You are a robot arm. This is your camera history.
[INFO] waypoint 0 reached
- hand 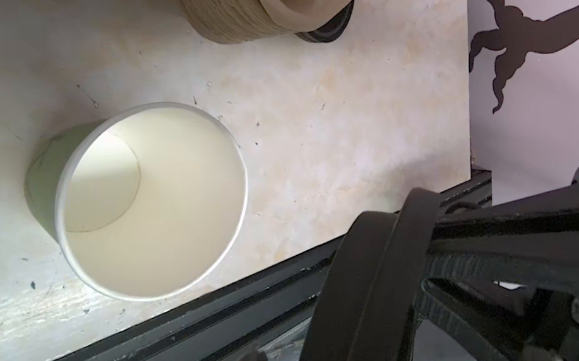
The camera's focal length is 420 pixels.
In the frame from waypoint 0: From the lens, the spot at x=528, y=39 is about 623 mm away.
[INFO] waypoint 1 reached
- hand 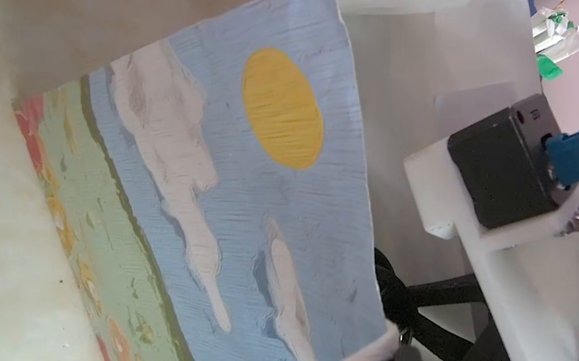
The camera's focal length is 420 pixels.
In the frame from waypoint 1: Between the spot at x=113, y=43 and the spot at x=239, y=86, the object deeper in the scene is the spot at x=113, y=43.
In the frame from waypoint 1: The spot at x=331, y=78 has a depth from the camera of 99 mm.
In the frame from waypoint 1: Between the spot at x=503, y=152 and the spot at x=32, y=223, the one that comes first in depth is the spot at x=503, y=152.
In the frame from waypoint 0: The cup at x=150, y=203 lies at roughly 312 mm from the camera.
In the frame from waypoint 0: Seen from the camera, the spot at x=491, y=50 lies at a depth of 677 mm.
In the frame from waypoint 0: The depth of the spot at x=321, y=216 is 449 mm.
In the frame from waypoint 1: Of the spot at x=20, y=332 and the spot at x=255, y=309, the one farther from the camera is the spot at x=20, y=332.
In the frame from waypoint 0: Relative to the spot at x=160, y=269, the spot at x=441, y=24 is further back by 321 mm.
